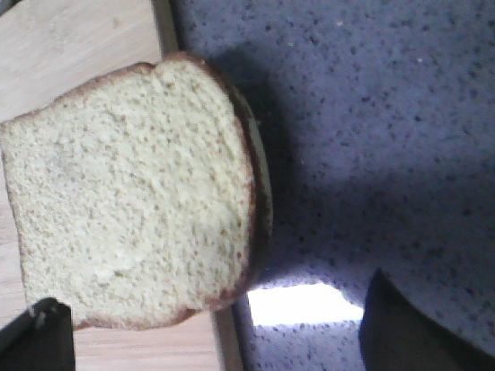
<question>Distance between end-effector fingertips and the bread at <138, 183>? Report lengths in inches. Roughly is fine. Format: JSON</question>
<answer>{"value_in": 3}</answer>
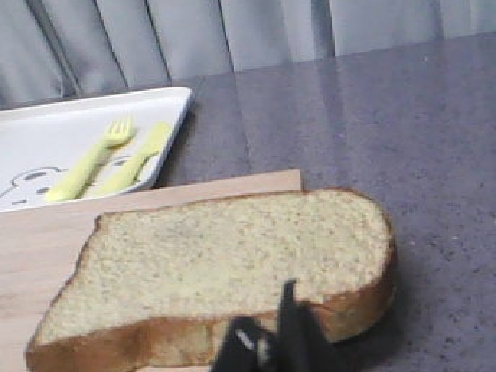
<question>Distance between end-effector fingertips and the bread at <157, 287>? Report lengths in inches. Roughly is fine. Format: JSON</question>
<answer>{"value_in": 7}</answer>
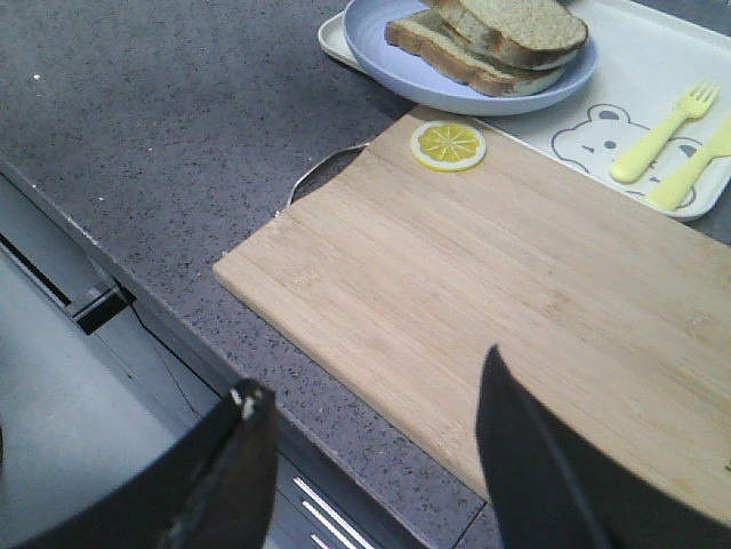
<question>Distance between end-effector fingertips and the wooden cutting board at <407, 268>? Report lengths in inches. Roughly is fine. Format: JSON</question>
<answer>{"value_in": 10}</answer>
